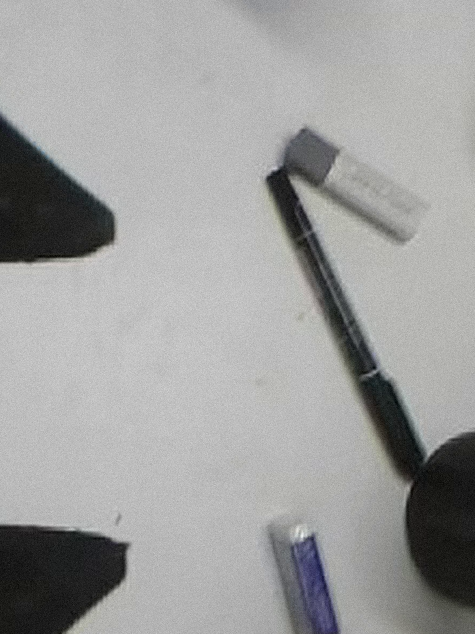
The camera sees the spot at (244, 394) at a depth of 41.2 centimetres.
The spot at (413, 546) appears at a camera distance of 42.3 centimetres.
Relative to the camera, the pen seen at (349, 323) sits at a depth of 42.2 centimetres.
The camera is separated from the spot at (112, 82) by 40.7 centimetres.
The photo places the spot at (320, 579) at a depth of 39.6 centimetres.
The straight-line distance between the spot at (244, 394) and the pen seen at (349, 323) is 5.2 centimetres.
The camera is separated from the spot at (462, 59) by 45.5 centimetres.
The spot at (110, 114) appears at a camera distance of 40.5 centimetres.
